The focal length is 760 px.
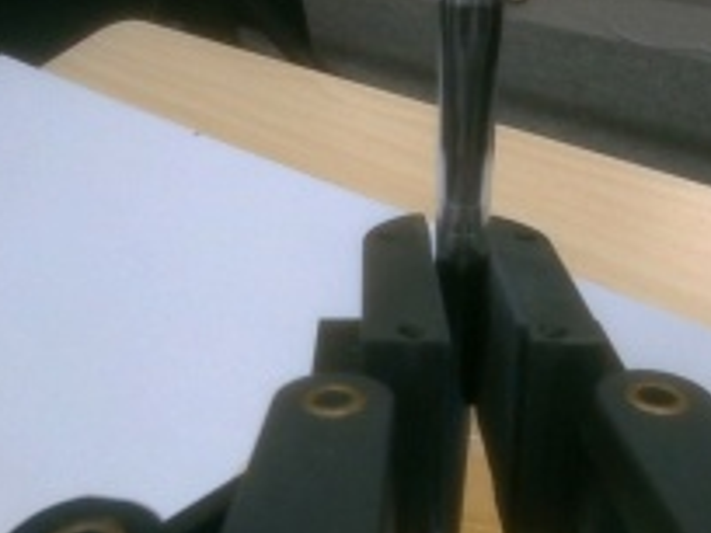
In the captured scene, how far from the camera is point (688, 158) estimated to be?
1.298m

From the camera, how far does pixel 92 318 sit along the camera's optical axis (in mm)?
330

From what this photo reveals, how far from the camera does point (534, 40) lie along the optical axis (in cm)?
157.6

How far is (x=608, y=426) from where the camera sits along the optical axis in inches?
2.63

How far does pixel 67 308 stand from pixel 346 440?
29.9 centimetres

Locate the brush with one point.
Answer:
[468,71]

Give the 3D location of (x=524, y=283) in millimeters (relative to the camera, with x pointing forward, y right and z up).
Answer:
(88, 20, -2)

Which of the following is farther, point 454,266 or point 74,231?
point 74,231

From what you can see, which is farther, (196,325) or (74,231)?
(74,231)

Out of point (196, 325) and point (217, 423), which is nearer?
point (217, 423)

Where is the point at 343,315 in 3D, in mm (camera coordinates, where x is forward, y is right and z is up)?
(310, -5, -19)

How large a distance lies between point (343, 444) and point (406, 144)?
0.353 metres

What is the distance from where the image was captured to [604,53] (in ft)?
4.931

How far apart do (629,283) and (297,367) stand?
0.474ft

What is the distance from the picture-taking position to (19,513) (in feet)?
0.896

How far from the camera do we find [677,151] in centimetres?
131.3

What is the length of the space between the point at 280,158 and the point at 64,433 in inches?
7.29

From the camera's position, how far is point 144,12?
4.596 ft
